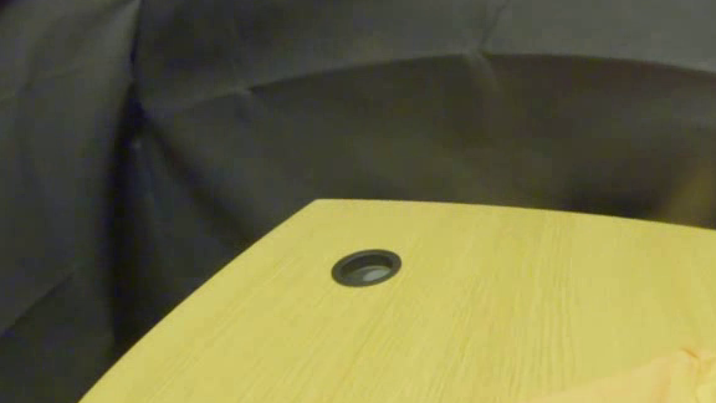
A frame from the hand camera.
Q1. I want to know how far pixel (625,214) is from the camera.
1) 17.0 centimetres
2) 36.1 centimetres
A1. 2

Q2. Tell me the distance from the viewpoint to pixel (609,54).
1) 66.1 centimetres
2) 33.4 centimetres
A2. 2

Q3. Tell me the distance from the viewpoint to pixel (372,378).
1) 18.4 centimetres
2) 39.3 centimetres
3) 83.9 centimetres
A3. 1

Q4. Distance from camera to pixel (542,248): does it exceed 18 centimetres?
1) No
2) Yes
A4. 2

